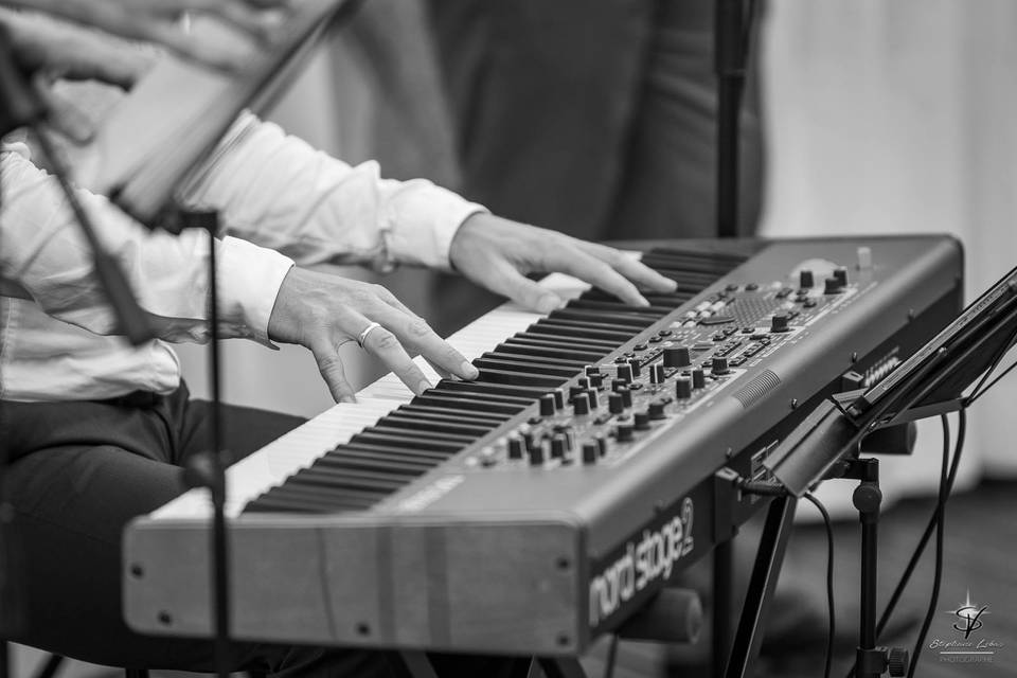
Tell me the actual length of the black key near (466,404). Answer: Somewhere around 0.3 ft.
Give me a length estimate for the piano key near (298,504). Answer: I make the piano key near (298,504) about 0.3 ft.
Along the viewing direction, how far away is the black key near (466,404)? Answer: Depth: 5.9 ft.
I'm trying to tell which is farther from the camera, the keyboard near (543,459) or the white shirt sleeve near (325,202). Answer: The white shirt sleeve, I'd say.
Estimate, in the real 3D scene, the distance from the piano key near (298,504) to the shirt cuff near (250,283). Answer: About 1.3 ft, straight-line.
